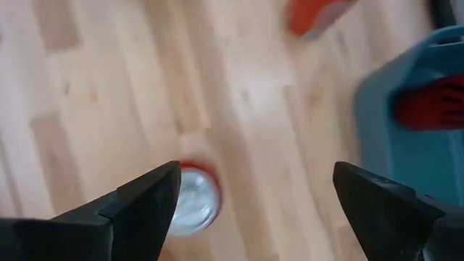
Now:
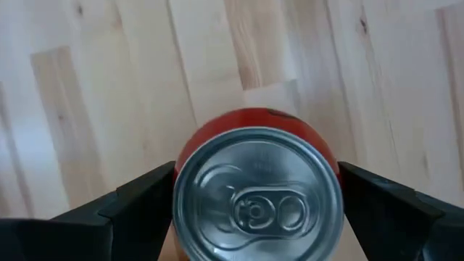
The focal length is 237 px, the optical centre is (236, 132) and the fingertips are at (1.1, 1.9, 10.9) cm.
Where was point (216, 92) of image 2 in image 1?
[161, 136]
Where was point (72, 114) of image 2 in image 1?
[61, 157]
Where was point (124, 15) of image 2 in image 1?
[99, 92]
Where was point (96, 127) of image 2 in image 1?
[79, 165]
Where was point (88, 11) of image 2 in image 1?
[72, 91]
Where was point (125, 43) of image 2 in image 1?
[100, 109]
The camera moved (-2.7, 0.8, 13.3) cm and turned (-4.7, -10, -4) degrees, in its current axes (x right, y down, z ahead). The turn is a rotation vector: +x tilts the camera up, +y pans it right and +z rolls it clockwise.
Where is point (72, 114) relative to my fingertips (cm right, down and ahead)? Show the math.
In image 1: (61, 157)
Lens distortion: small
Without the rotation = (61, 157) rotated by (4.7, 10, 4) degrees = (118, 126)
Parallax in x = 118 - 72 = 46 px
Pixels from centre = 118 - 236 = -118 px
Depth = (focal length * move right - pixels from centre * move ahead) / parallax = (237 * (-2.7) - (-118) * 13.3) / 46 = (-639.9 - (-1569.4)) / 46 = 929.5 / 46 = 20.2 cm
Right of the camera = (x - centre x) * depth / focal length = (72 - 236) * 20.2 / 237 = -14.0 cm
Down from the camera = (y - centre y) * depth / focal length = (114 - 132) * 20.2 / 237 = -1.5 cm
From the fingertips = (right, down, depth) - fingertips = (-14.0, -1.5, 20.2) - (1.1, 1.9, 10.9) = (-15.1, -3.4, 9.3) cm
Between the fingers? no
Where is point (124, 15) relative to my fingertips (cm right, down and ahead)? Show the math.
In image 1: (99, 92)
Lens distortion: small
Without the rotation = (99, 92) rotated by (4.7, 10, 4) degrees = (151, 68)
Parallax in y = 68 - 15 = 53 px
Pixels from centre = 68 - 132 = -64 px
Depth = (focal length * move down - pixels from centre * move ahead) / parallax = (237 * 0.8 - (-64) * 13.3) / 53 = (189.6 - (-851.2)) / 53 = 1040.8 / 53 = 19.6 cm
Right of the camera ≈ -9.4 cm
Down from the camera ≈ -9.8 cm
From the fingertips = (right, down, depth) - fingertips = (-9.4, -9.8, 19.6) - (1.1, 1.9, 10.9) = (-10.5, -11.7, 8.7) cm
Between the fingers? no
